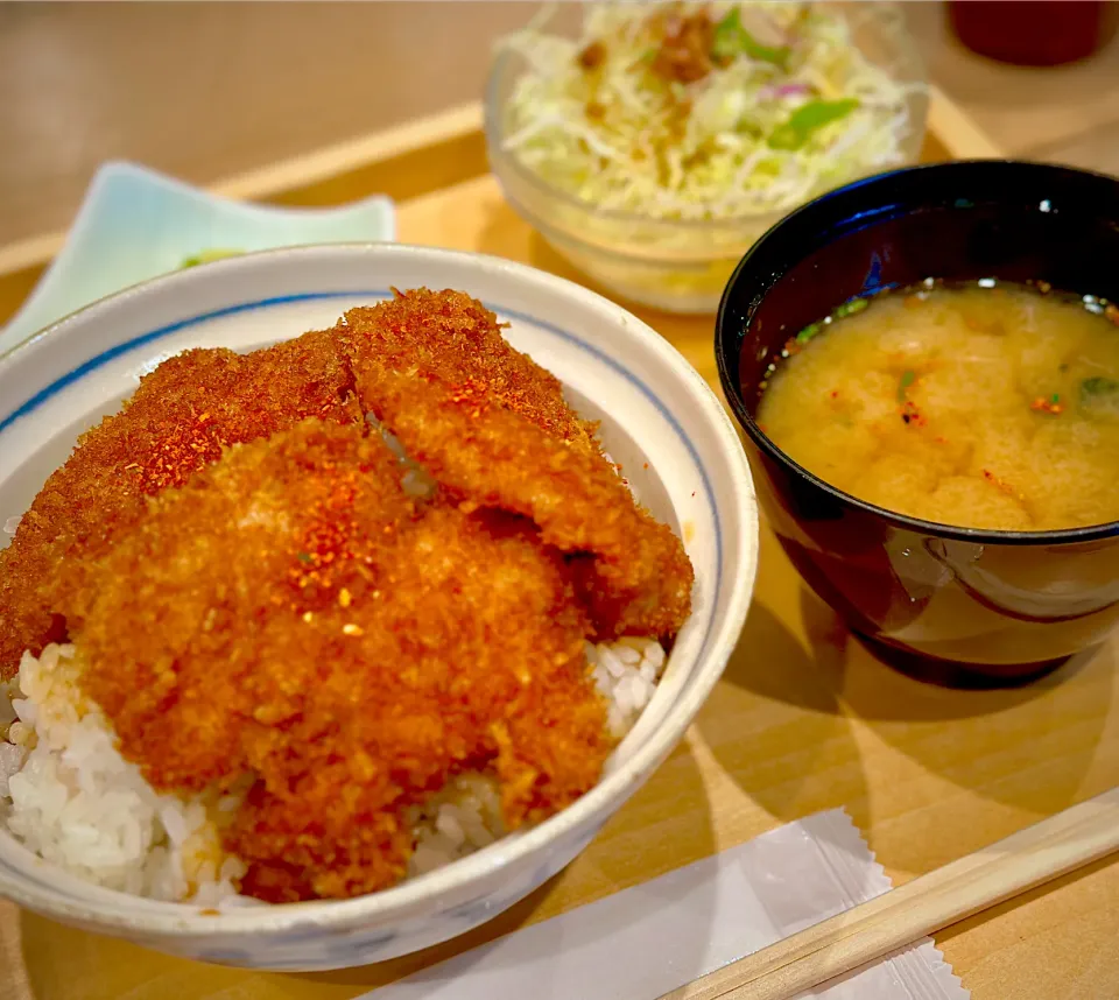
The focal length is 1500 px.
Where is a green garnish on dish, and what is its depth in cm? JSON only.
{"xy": [809, 121], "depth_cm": 41.0}
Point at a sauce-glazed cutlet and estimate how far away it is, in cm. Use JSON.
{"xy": [338, 654], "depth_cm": 24.5}
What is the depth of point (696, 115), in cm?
41.4
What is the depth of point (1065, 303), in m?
0.323
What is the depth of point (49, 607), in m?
0.261
